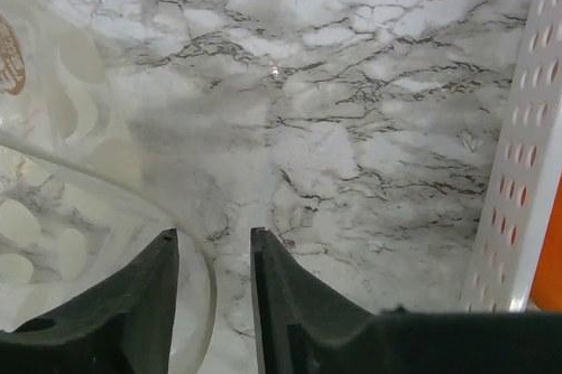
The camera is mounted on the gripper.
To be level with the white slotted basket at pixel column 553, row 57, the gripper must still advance 1.9 inches.
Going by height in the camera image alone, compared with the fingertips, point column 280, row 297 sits lower.
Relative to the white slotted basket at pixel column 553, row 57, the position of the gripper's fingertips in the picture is lower.
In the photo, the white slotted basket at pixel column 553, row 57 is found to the right of the gripper.
